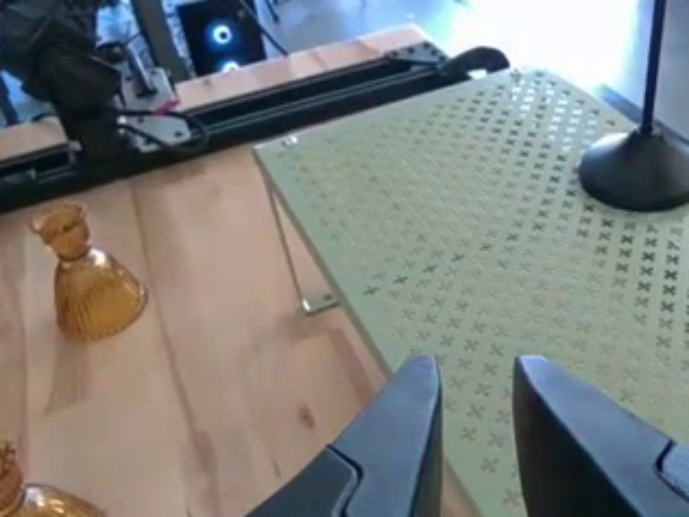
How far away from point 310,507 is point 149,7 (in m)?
1.756

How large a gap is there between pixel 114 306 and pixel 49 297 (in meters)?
0.081

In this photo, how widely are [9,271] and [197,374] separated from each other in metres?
0.233

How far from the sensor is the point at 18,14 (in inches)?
25.62

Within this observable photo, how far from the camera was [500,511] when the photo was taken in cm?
24.5

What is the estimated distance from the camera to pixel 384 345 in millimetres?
316

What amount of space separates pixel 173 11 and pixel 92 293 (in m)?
1.829

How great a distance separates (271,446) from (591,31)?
9.440 ft

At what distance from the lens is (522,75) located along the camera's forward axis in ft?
1.627

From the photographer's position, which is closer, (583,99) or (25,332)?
(583,99)

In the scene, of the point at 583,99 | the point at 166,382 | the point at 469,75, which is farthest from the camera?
the point at 469,75

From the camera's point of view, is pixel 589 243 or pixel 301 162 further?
pixel 301 162

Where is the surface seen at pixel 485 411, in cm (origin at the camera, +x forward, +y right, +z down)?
(27.9, 5.7, 6.1)

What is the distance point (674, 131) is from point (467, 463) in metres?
2.255

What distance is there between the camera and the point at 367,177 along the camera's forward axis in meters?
0.423

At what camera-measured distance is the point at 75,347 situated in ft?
1.809

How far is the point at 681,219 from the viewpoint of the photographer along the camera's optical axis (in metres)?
0.350

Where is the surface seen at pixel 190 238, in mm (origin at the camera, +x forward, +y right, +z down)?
(637, -131, -17)

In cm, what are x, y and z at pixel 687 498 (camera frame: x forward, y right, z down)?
(6.0, 3.1, 2.2)

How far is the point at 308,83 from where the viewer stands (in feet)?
2.613

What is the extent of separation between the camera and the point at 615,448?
2.80 inches

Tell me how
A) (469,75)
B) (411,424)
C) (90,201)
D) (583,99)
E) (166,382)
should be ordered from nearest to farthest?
(411,424), (583,99), (166,382), (90,201), (469,75)

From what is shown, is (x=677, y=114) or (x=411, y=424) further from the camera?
(x=677, y=114)
